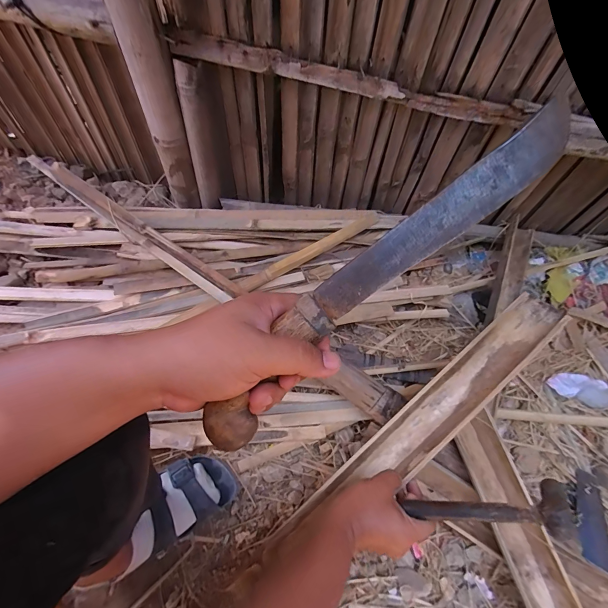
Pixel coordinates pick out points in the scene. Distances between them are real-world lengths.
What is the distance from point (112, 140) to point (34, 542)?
93.2 cm

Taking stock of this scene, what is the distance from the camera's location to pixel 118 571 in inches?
19.87

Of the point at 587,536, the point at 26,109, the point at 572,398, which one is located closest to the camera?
the point at 587,536

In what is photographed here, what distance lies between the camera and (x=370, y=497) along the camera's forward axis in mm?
407

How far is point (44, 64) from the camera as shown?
0.675 meters

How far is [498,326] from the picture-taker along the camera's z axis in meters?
0.540

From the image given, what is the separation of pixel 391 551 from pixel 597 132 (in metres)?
0.768

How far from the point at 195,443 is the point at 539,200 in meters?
0.959

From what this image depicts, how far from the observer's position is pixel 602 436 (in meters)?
0.672

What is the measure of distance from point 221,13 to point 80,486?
67.3 centimetres

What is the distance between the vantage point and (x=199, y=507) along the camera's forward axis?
584mm

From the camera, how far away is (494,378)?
1.673 feet

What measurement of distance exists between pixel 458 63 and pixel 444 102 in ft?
0.194

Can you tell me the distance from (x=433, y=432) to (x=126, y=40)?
79.8 cm

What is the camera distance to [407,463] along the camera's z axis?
491 mm

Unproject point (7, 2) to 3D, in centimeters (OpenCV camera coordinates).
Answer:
(-46.9, -47.7, 52.9)

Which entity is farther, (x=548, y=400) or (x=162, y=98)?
(x=548, y=400)

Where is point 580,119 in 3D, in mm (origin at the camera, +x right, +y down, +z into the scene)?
(500, -335, 606)

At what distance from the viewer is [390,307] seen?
2.342 feet

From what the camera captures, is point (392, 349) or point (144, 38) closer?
point (144, 38)

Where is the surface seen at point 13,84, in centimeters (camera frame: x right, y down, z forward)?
(-65.3, -49.4, 75.2)

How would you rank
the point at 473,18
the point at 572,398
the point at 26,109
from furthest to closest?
the point at 26,109, the point at 572,398, the point at 473,18

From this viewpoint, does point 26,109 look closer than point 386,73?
No
